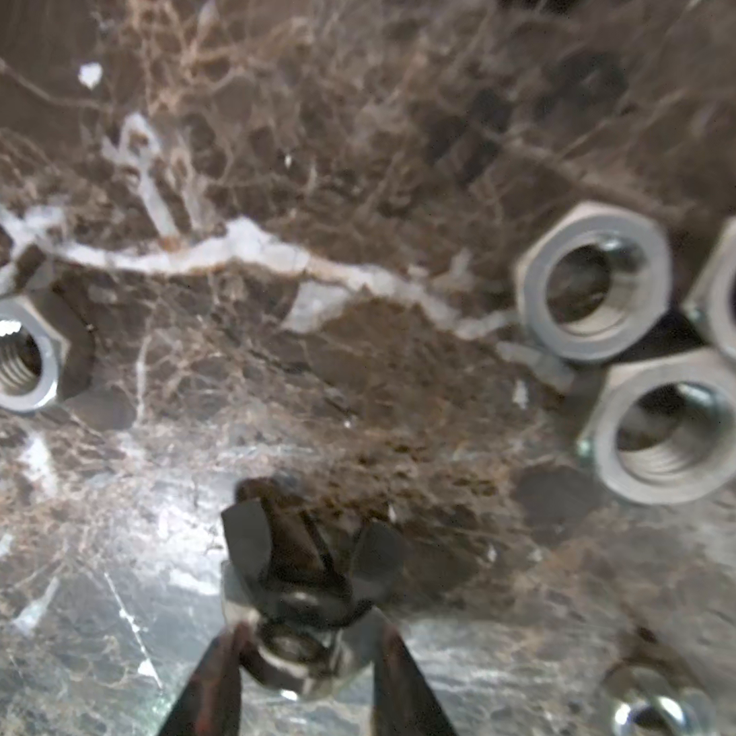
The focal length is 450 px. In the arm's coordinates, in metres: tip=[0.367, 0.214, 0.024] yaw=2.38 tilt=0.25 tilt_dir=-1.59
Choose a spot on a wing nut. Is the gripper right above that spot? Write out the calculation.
Wing nut: pixel (304, 607)
Going straight down, the gripper lands at: (307, 658)
Offset right in the image ≈ -0.001 m
Offset up in the image ≈ 0.011 m
Image right, in the arm's axes = (cos(yaw), sin(yaw)) = (cos(2.38), sin(2.38)) = (-0.724, 0.690)
Image up, in the arm's axes = (-sin(yaw), cos(yaw)) = (-0.690, -0.724)
Move = offset right × image right + offset up × image up = -0.001 × (-0.724, 0.690) + 0.011 × (-0.690, -0.724) = (-0.007, -0.009) m
Target = tip + move = (0.367, 0.214) + (-0.007, -0.009) = (0.360, 0.205) m
Length of the move = √((-0.007)² + (-0.009)²) = 0.011 m
Lined up (within 0.02 m)? 0.011 < 0.02, so yes
